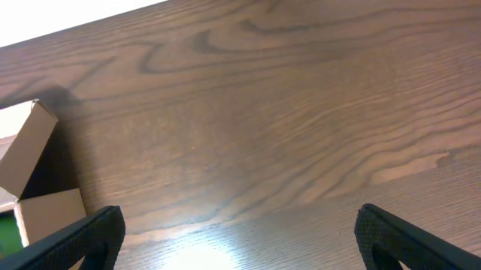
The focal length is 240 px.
The approach depth from the fingertips to the lid seen at (x=27, y=120) is about 0.212 metres.
The lateral shift required before the jaws line up with the lid seen at (x=27, y=120) is 0.269 metres left.
